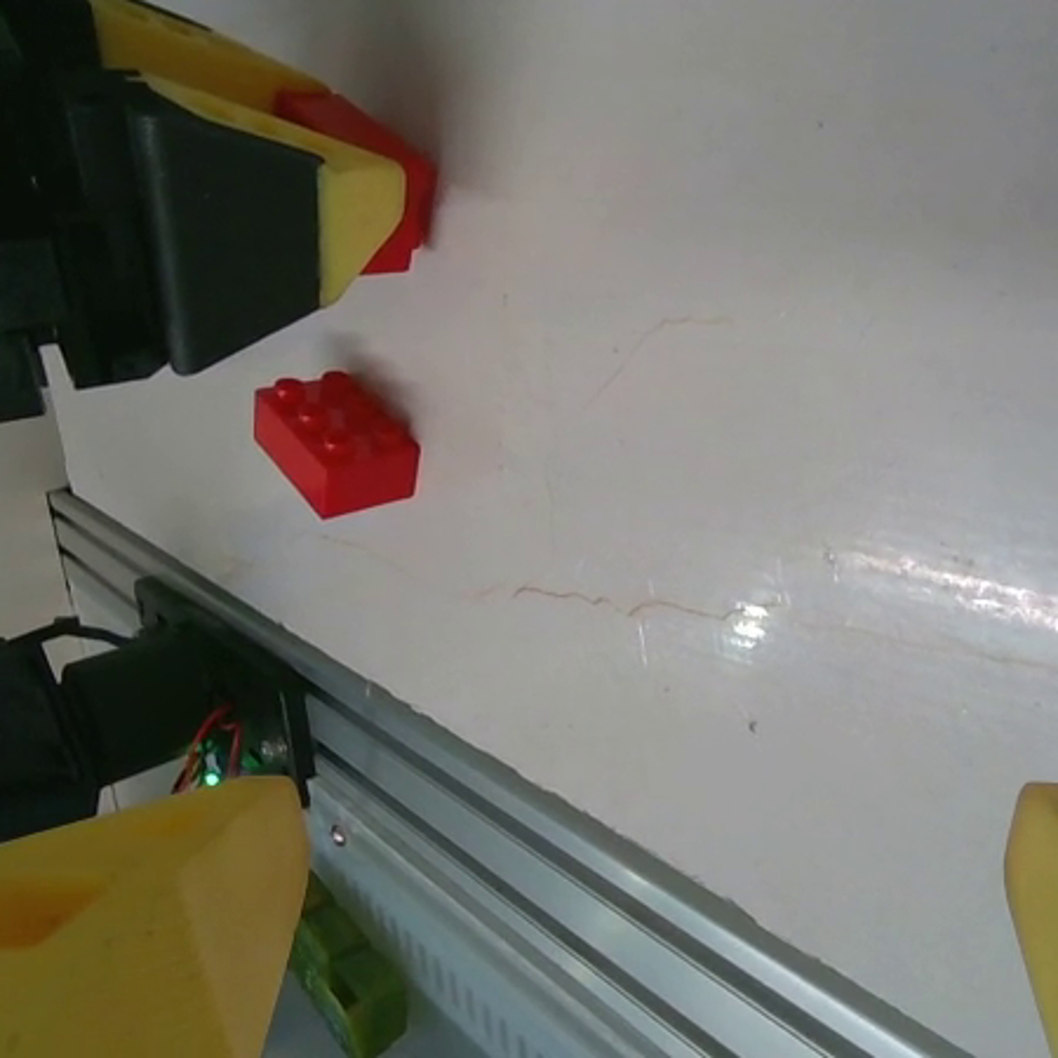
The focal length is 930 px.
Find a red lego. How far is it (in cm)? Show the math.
Pixel: (332, 436)
Edges: (285, 379), (390, 503)
Span in pixels = sqrt((390 - 285)^2 + (503 - 379)^2) = 162 px
True span: about 5.1 cm
Depth = focal length * true span / span in pixels = 930 * 5.1 / 162 = 29.3 cm
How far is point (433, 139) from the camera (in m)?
0.247
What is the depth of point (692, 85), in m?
0.182
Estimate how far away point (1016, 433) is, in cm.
15.1
